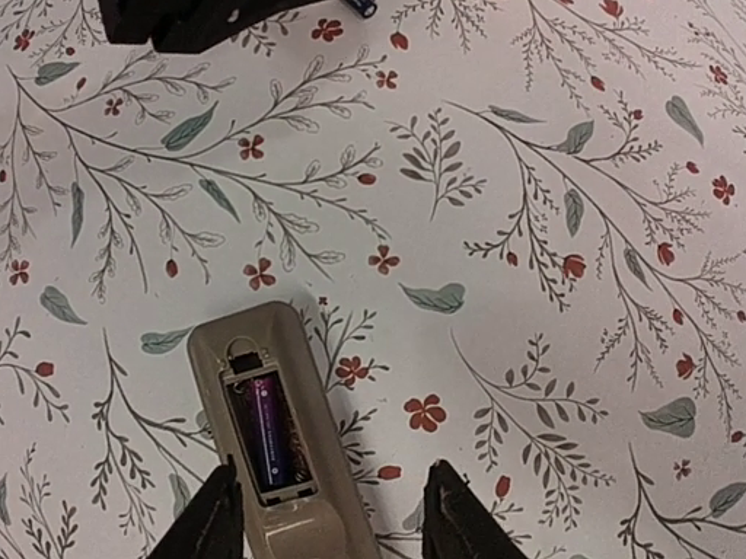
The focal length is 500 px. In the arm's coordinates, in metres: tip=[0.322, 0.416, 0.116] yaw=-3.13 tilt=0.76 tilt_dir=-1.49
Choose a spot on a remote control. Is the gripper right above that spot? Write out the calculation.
Remote control: at (293, 497)
Going straight down, the gripper lands at: (349, 435)
Gap right in the image ≈ -0.021 m
Gap up in the image ≈ -0.022 m
Image right, in the arm's axes = (cos(yaw), sin(yaw)) = (cos(-3.13), sin(-3.13)) = (-1.000, -0.012)
Image up, in the arm's axes = (-sin(yaw), cos(yaw)) = (0.012, -1.000)
Move = gap right × image right + gap up × image up = -0.021 × (-1.000, -0.012) + (-0.022) × (0.012, -1.000) = (0.021, 0.022) m
New position = tip + move = (0.322, 0.416) + (0.021, 0.022) = (0.343, 0.438) m
Length of the move = √(0.021² + 0.022²) = 0.030 m
Lined up (within 0.02 m)? 0.030 ≥ 0.02, so no
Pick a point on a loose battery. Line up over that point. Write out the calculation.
Loose battery: at (362, 0)
Going straight down, the gripper lands at: (349, 435)
Gap right in the image ≈ 0.016 m
Gap up in the image ≈ 0.214 m
Image right, in the arm's axes = (cos(yaw), sin(yaw)) = (cos(-3.13), sin(-3.13)) = (-1.000, -0.012)
Image up, in the arm's axes = (-sin(yaw), cos(yaw)) = (0.012, -1.000)
Move = gap right × image right + gap up × image up = 0.016 × (-1.000, -0.012) + 0.214 × (0.012, -1.000) = (-0.013, -0.214) m
New position = tip + move = (0.322, 0.416) + (-0.013, -0.214) = (0.309, 0.202) m
Length of the move = √((-0.013)² + (-0.214)²) = 0.214 m
Lined up before the move (within 0.02 m)? 0.214 ≥ 0.02, so no
